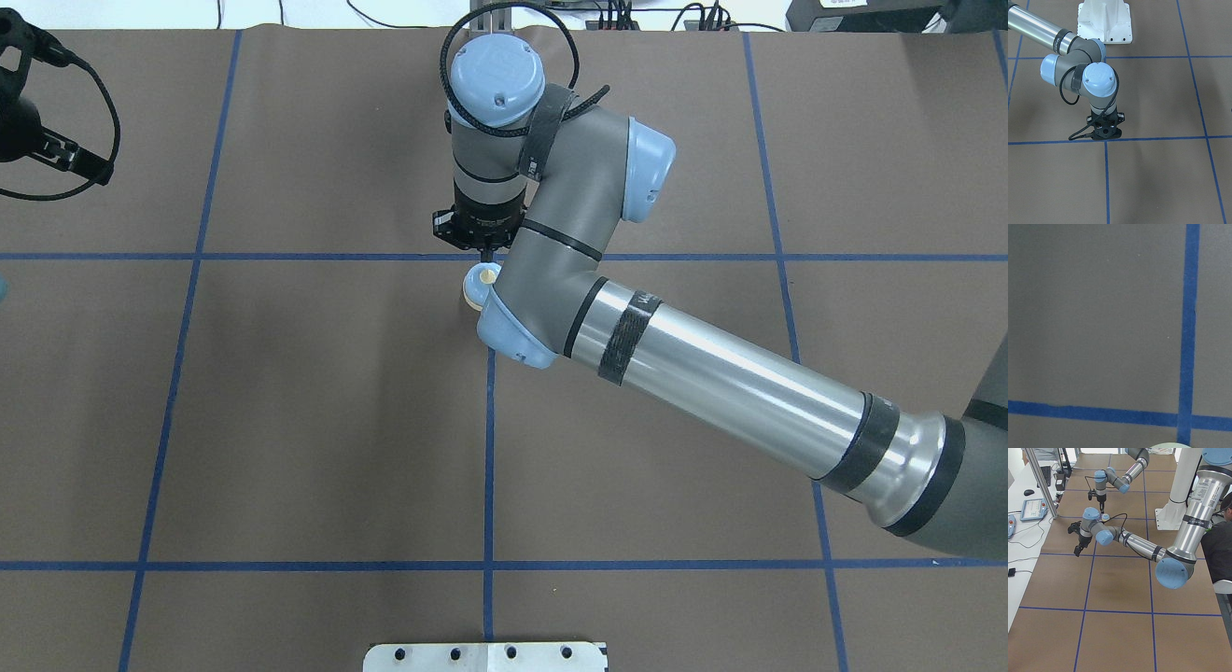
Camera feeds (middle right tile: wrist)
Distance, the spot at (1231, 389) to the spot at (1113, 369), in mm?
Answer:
Close to 87 mm.
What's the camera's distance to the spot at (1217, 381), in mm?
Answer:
202 mm, roughly.
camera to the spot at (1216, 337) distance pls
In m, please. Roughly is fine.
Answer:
Its depth is about 0.20 m.
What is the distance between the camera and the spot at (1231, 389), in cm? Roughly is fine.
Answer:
I'd say 20 cm.
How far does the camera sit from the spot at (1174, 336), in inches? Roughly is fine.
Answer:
The camera is 8 in from the spot at (1174, 336).
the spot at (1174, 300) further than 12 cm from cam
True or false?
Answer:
True.
